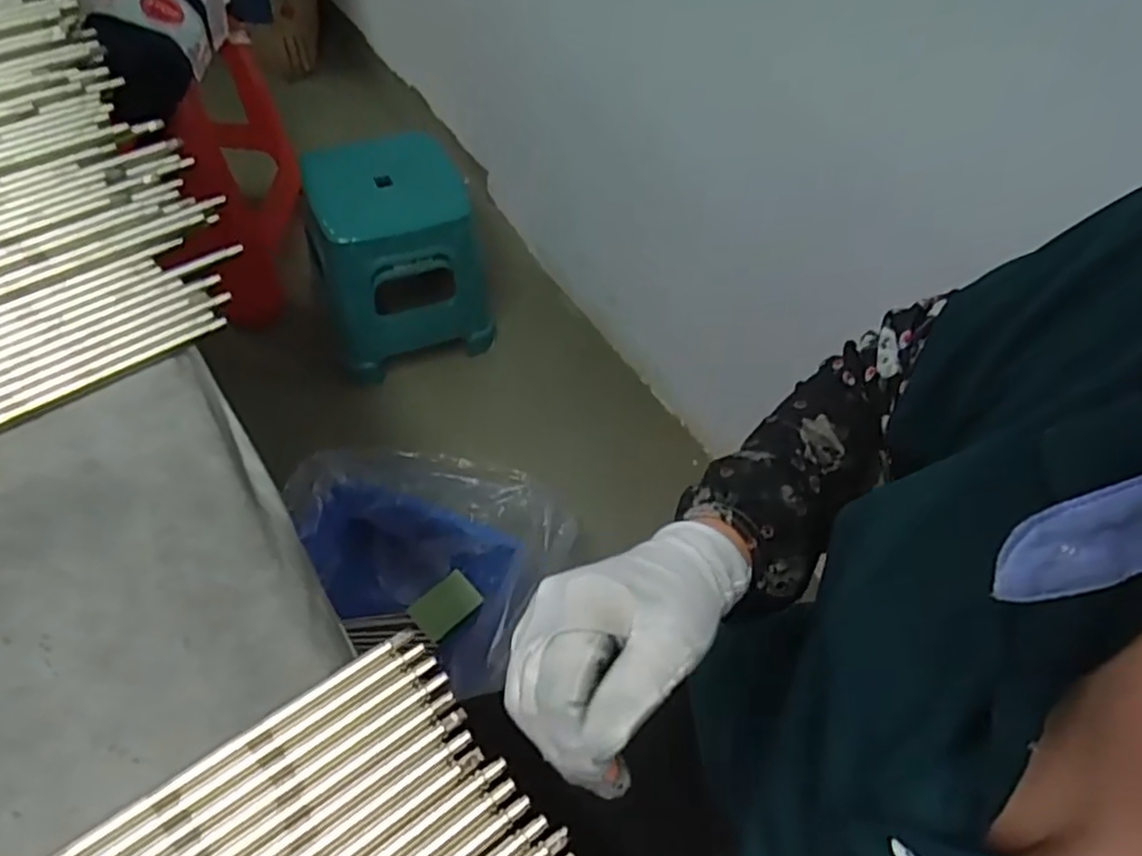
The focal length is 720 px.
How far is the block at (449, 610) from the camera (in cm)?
103.6
